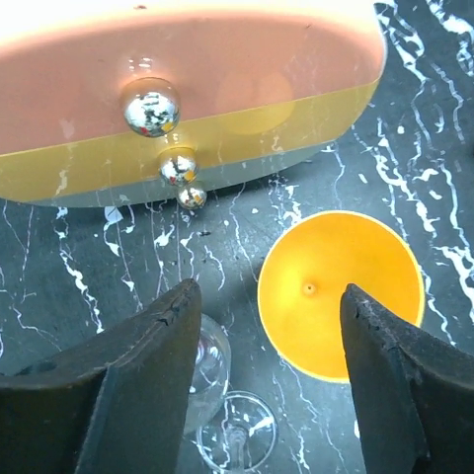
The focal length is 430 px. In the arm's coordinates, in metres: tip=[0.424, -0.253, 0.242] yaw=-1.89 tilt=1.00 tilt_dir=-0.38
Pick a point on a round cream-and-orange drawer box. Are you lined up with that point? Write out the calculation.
Round cream-and-orange drawer box: at (69, 103)
Spot straight below the gripper: (258, 292)
Gap right in the picture ≈ -0.076 m
Gap up in the picture ≈ 0.072 m
Picture right, in the arm's axes = (cos(yaw), sin(yaw)) = (cos(-1.89), sin(-1.89)) = (-0.314, -0.949)
Picture up, in the arm's axes = (-sin(yaw), cos(yaw)) = (0.949, -0.314)
Move = gap right · picture right + gap up · picture up = -0.076 · (-0.314, -0.949) + 0.072 · (0.949, -0.314) = (0.092, 0.050) m
New position = tip + move = (0.424, -0.253) + (0.092, 0.050) = (0.516, -0.203) m
Distance to move = √(0.092² + 0.050²) = 0.105 m
Lined up (within 0.02 m)? 0.105 ≥ 0.02, so no
